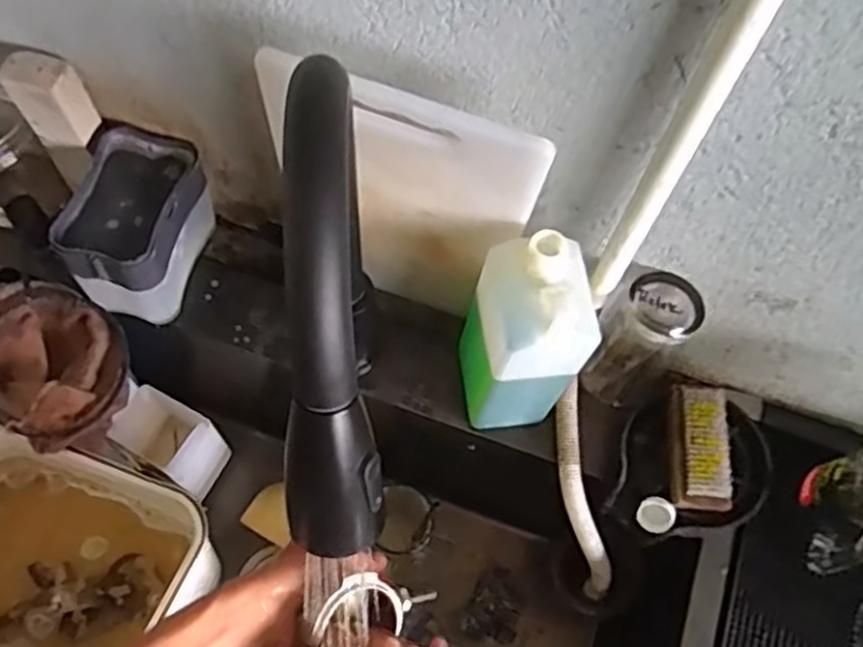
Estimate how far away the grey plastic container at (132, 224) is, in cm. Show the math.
Edge pixels: (176, 138), (105, 310)
Actual size ≈ 16.7 cm
Apparent size = sqrt((176 - 105)^2 + (310 - 138)^2) = 186 px
Focal length ≈ 740 px
Distance = focal length * actual size / apparent size = 740 * 16.7 / 186 = 66.4 cm
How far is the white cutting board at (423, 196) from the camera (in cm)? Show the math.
Edge pixels: (253, 67), (550, 170)
Actual size ≈ 23.9 cm
Apparent size = sqrt((550 - 253)^2 + (170 - 67)^2) = 314 px
Distance = focal length * actual size / apparent size = 740 * 23.9 / 314 = 56.3 cm
